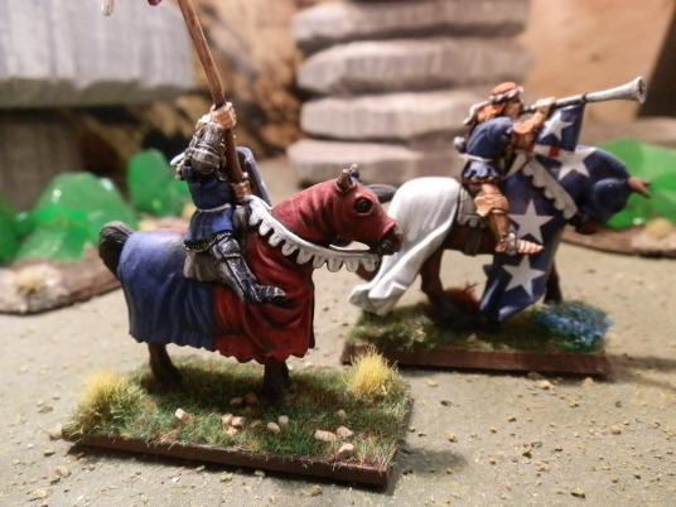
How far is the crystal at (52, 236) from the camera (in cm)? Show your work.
Edge pixels: (24, 238), (89, 237)
Actual size ≈ 2.4 cm
Apparent size = √((89 - 24)² + (238 - 237)²) = 65 px
Focal length ≈ 550 px
Distance from the camera = focal length × actual size / apparent size = 550 × 2.4 / 65 = 20.3 cm
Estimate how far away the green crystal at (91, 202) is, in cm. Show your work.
Edge pixels: (48, 184), (135, 226)
Actual size ≈ 3.9 cm
Apparent size = √((135 - 48)² + (226 - 184)²) = 97 px
Distance from the camera = focal length × actual size / apparent size = 550 × 3.9 / 97 = 22.1 cm
